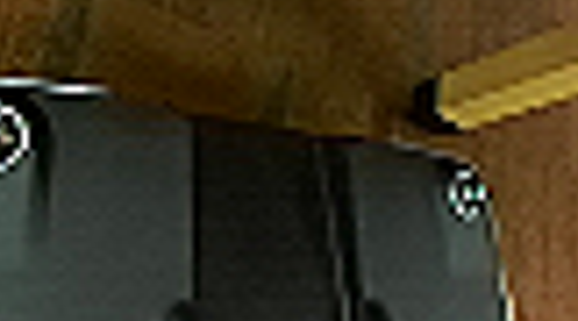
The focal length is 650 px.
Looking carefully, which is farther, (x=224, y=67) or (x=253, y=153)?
(x=224, y=67)

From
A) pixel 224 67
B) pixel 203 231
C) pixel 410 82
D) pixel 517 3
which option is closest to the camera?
pixel 203 231

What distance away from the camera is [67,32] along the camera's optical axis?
0.859 m

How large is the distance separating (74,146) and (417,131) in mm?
749

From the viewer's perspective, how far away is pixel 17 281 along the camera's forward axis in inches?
20.45

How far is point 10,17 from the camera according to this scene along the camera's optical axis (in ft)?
2.708

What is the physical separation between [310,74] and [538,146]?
0.612 meters

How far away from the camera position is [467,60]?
128.4cm

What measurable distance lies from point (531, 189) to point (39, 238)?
1.085m

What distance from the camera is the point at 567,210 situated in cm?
139.6

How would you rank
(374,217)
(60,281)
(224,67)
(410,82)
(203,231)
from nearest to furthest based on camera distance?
(60,281)
(203,231)
(374,217)
(224,67)
(410,82)

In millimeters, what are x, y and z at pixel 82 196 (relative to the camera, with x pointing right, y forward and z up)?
(-170, 553, -29)

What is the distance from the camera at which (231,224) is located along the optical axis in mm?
643

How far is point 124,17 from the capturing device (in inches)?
35.71

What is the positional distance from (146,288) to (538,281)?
986mm

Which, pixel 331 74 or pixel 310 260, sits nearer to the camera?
pixel 310 260

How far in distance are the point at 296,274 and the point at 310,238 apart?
42mm

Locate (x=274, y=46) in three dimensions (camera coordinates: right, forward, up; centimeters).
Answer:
(-2.2, 104.0, 18.5)

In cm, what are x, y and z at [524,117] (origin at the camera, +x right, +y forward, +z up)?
(51.4, 137.9, 9.3)

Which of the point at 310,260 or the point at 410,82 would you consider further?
the point at 410,82

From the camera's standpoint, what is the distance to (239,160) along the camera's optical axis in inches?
26.23

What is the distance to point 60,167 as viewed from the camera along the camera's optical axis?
1.798ft

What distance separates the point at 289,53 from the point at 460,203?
409 millimetres
